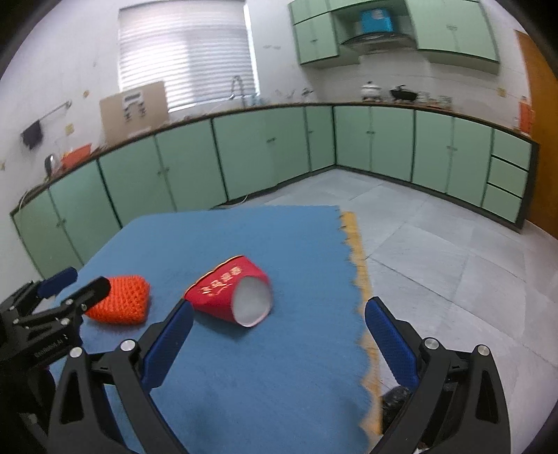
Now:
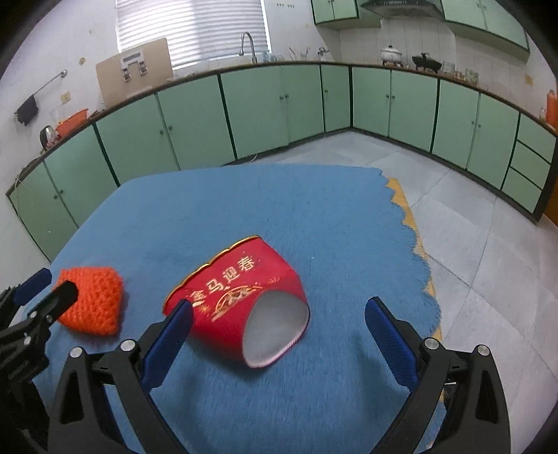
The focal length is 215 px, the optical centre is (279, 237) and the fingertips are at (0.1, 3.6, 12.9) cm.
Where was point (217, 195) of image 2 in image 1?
[212, 233]
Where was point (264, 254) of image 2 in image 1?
[248, 265]
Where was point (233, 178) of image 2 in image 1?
[224, 220]
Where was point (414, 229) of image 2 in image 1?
[354, 246]
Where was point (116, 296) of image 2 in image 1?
[146, 295]
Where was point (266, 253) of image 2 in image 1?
[249, 264]
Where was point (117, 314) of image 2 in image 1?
[145, 308]
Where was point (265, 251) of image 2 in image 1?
[248, 264]
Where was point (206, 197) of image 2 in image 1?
[204, 234]
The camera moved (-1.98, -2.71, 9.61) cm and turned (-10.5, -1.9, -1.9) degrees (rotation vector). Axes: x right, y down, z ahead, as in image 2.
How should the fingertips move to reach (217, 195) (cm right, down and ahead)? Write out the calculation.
Match in image 1: (212, 233)
Lens distortion: small
Without the rotation = (212, 233) rotated by (10.5, 1.9, 1.9) degrees = (219, 191)
Shift in y = 191 - 195 = -4 px, too small to triangulate
Estimated depth: about 27.5 cm
Right of the camera: about -8.3 cm
Down from the camera: about -5.7 cm
Offset = (right, down, depth) - fingertips = (-8.3, -5.7, 27.5) - (0.1, 3.6, 12.9) = (-8.4, -9.3, 14.6) cm
Between the fingers? no
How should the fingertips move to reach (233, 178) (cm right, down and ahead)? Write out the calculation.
Match in image 1: (224, 220)
Lens distortion: small
Without the rotation = (224, 220) rotated by (10.5, 1.9, 1.9) degrees = (231, 178)
Shift in x = 231 - 233 = -2 px, too small to triangulate
Estimated depth: about 30.4 cm
Right of the camera: about -6.8 cm
Down from the camera: about -8.7 cm
Offset = (right, down, depth) - fingertips = (-6.8, -8.7, 30.4) - (0.1, 3.6, 12.9) = (-6.9, -12.3, 17.5) cm
Between the fingers? no
